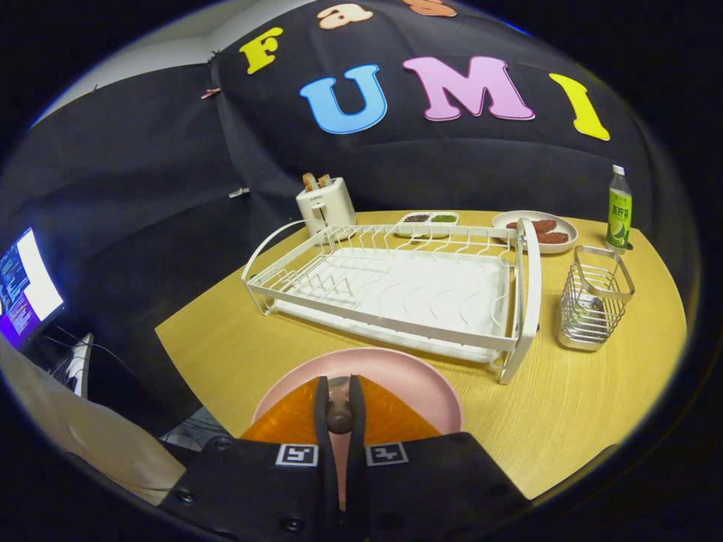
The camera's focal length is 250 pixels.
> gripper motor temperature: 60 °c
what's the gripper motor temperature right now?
it's reading 60 °c.
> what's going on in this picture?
a gripper is reaching over a pink plate on a wooden table that also holds a white dish rack, a toaster, a wire basket, some food and a green bottle.
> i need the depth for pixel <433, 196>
about 29.2 inches
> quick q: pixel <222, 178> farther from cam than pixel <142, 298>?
yep
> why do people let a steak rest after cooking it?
resting helps the meat hold on to its juices when you cut it.
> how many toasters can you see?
there's one toaster.
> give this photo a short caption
gripper at a tabletop dish rack
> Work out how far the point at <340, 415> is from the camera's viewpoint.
about 3.7 inches
